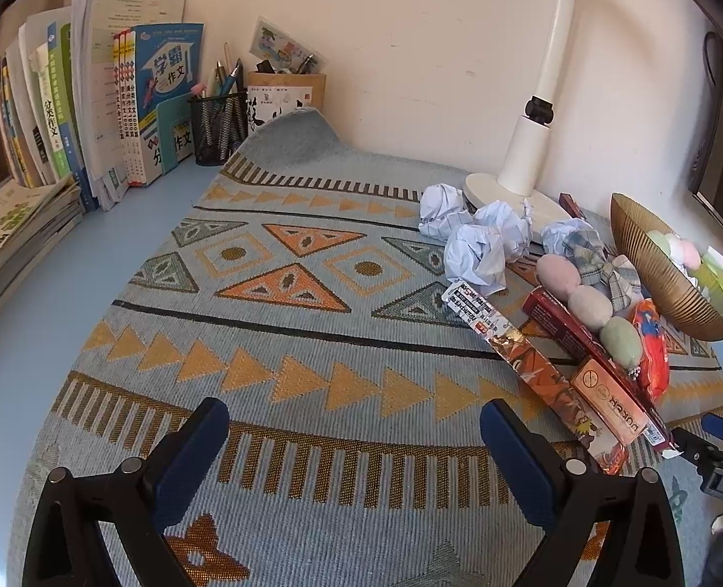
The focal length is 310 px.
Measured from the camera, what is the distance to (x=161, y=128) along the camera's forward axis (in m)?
0.28

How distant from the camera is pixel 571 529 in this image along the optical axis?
38 mm

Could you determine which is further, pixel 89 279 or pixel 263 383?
pixel 89 279

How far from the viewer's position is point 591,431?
11.9 cm

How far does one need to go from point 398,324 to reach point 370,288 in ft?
0.11

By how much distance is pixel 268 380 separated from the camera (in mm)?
142

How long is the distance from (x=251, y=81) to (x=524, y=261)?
1.135 ft

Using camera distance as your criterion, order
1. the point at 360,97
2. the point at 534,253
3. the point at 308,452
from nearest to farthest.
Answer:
the point at 308,452 → the point at 534,253 → the point at 360,97

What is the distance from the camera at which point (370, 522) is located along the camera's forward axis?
99mm

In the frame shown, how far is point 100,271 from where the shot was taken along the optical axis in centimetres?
18.3

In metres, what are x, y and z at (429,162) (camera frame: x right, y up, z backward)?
(0.097, 0.188, -0.403)

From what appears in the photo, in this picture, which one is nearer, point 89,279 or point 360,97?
point 89,279

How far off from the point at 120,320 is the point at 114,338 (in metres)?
0.01

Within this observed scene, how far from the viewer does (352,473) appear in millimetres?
114

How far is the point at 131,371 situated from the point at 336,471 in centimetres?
12.1

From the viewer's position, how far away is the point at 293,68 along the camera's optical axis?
0.936 ft

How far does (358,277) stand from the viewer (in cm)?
20.6

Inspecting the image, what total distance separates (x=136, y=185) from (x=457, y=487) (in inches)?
16.94

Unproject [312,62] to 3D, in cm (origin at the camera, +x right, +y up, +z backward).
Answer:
(-5.1, 25.8, -26.8)

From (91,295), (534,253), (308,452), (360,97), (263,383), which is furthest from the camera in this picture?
(360,97)

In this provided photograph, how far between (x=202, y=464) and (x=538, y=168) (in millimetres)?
416

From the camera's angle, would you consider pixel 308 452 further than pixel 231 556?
Yes

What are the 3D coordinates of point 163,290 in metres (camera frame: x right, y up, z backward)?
(-0.132, 0.004, -0.175)
